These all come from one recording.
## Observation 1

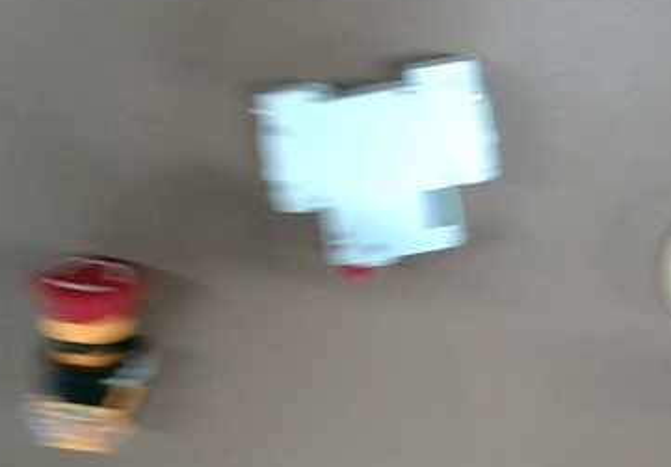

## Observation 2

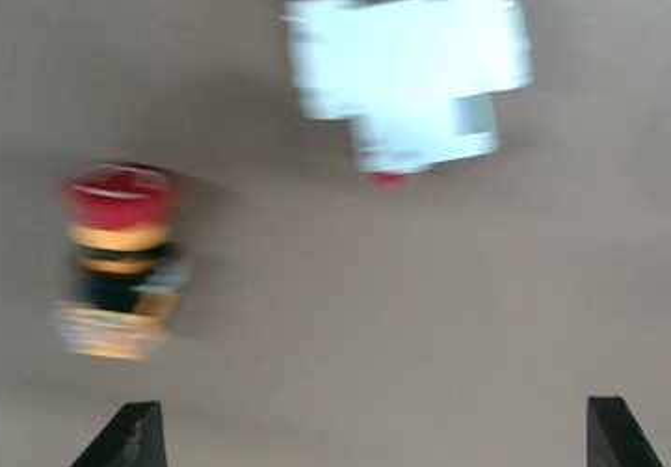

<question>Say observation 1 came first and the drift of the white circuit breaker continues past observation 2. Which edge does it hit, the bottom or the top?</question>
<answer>the top</answer>
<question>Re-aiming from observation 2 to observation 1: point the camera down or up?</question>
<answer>up</answer>
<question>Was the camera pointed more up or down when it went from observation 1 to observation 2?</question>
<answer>down</answer>
